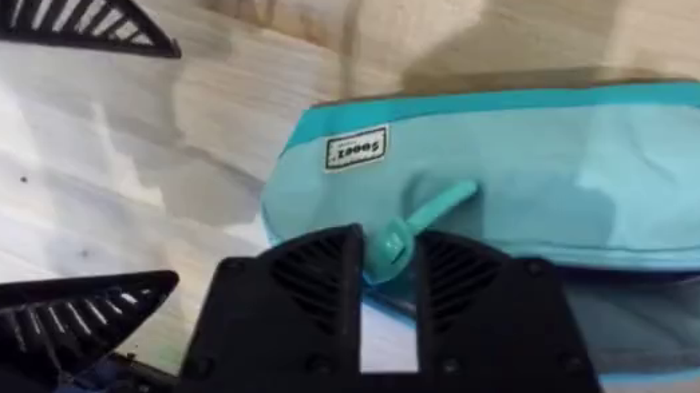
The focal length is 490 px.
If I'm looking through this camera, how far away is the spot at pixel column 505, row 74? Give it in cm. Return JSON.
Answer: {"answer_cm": 24.3}
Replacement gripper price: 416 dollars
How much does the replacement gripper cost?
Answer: 416 dollars
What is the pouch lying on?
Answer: A pale wooden surface
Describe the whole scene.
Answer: A light blue fabric pouch with a darker turquoise edge lies on a pale wooden surface. A black gripper with ribbed fingers reaches in from the bottom, with its tips around a teal pull tab on the pouch. More black ribbed parts are visible at the left edge.
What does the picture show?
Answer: A black gripper is at the teal pull tab of a light blue pouch on a wooden surface.
